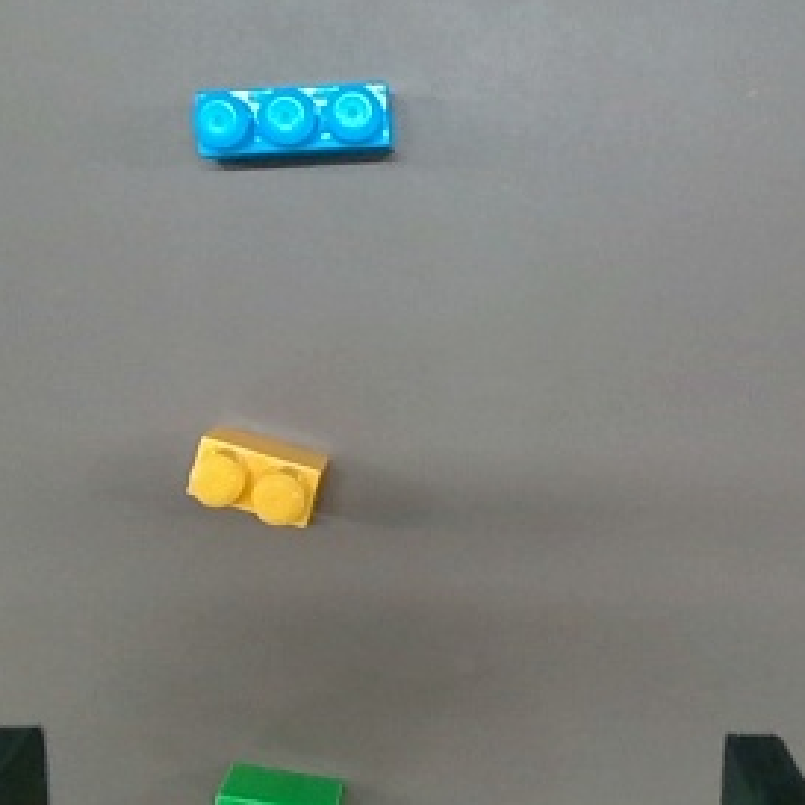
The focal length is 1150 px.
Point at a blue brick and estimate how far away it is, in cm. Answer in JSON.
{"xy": [272, 122], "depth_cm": 54.3}
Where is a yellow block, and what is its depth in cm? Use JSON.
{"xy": [249, 473], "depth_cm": 56.6}
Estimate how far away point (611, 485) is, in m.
0.61
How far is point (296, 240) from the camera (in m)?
0.60
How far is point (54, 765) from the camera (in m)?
0.62
